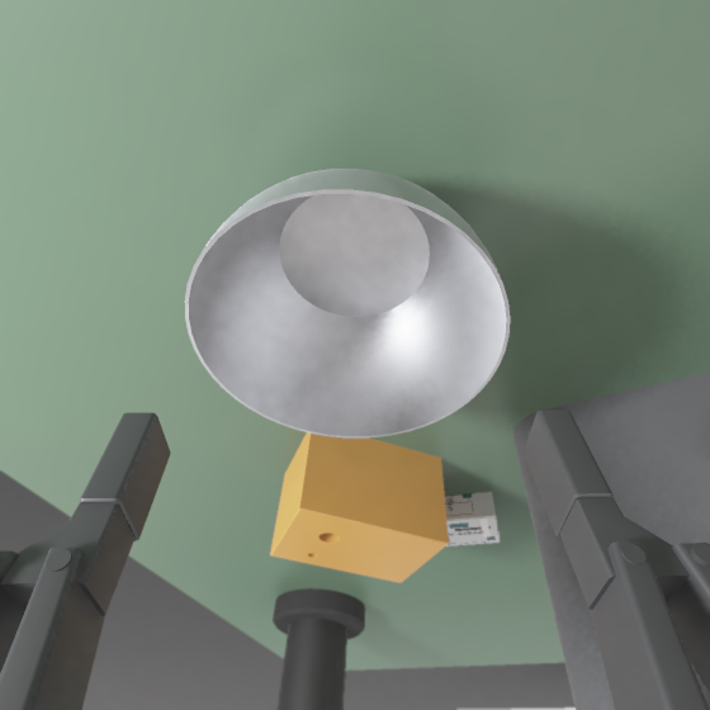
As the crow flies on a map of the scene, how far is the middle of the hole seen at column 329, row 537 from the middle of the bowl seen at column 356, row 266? Approx. 14.1cm
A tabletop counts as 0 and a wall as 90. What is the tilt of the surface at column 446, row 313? Approx. 60°
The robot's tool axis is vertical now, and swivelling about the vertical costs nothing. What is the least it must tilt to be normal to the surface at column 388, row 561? Approx. 0°
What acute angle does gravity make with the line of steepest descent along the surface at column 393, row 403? Approx. 12°
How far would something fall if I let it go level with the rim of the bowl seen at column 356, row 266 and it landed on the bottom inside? Approx. 5.1cm
